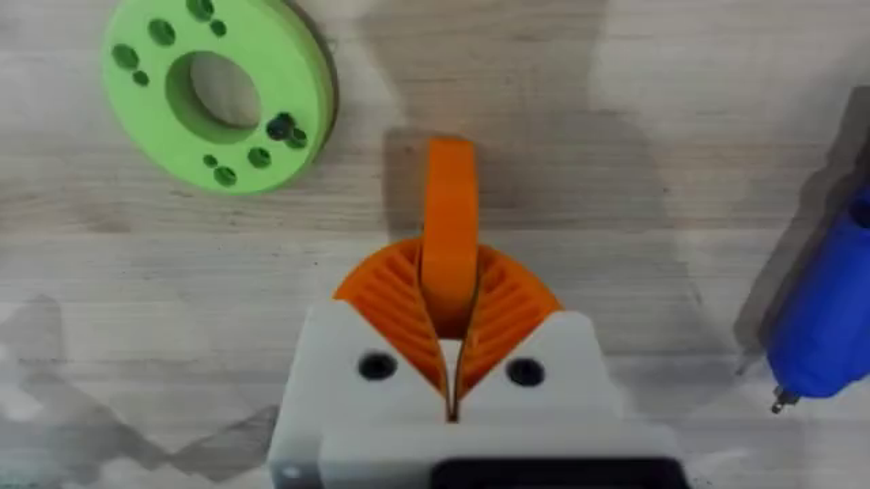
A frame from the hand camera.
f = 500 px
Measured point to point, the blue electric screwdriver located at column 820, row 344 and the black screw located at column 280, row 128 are 26.7 cm apart.
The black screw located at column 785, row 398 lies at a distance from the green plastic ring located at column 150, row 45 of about 35.2 cm.
